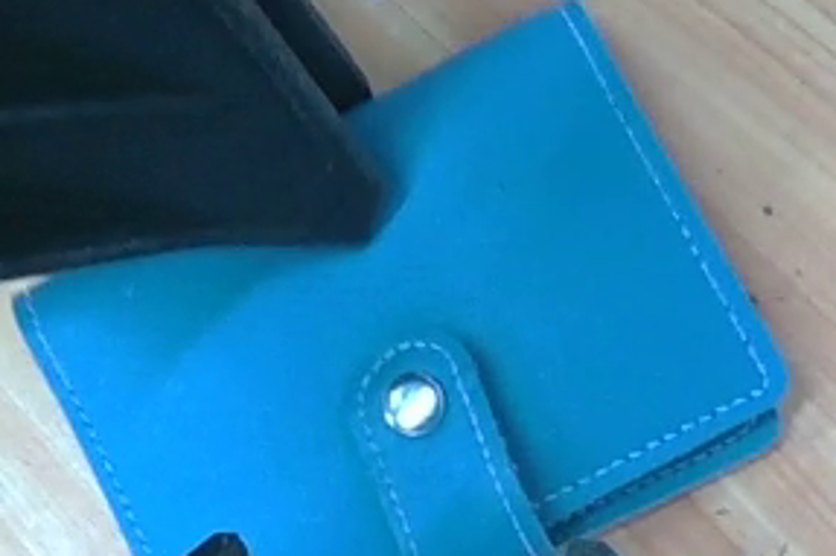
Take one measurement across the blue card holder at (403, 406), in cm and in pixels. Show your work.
True span ~ 10.3 cm
Edges: (120, 525), (694, 208)
Span in pixels = sqrt((694 - 120)**2 + (525 - 208)**2) = 656 px
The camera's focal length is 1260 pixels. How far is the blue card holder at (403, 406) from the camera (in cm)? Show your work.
Depth = focal length * true span / span in pixels = 1260 * 10.3 / 656 = 19.8 cm
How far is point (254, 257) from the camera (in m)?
0.200
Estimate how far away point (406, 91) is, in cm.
19.9
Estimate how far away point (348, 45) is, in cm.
21.7
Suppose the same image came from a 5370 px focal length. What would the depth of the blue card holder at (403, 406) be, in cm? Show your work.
Depth = focal length * true span / span in pixels = 5370 * 10.3 / 656 = 84.3 cm
